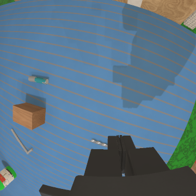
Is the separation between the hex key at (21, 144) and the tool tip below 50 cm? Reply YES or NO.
YES
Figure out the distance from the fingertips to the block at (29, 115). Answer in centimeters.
15
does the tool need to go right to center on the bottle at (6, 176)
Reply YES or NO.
NO
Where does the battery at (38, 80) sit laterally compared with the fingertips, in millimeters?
137 left
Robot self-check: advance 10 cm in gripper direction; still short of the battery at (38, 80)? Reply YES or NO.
NO
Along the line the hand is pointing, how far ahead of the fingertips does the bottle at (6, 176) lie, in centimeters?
6
